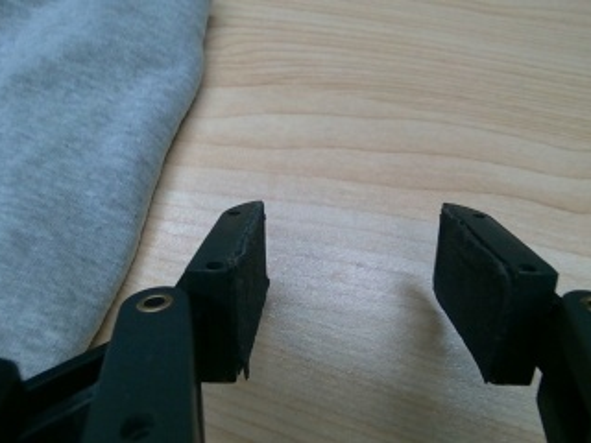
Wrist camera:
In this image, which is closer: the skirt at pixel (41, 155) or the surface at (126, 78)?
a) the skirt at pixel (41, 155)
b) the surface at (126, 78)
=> a) the skirt at pixel (41, 155)
